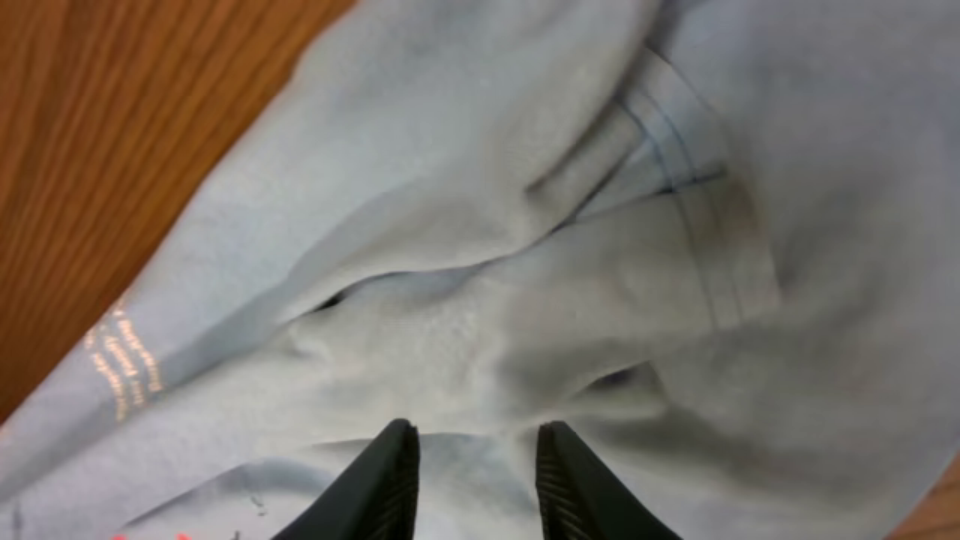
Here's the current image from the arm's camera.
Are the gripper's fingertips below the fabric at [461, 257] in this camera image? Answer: yes
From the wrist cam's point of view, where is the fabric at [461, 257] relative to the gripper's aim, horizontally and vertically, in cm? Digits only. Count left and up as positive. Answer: [0.5, 0.9]
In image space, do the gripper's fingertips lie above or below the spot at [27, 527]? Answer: above
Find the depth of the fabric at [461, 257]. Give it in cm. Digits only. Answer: 15.8
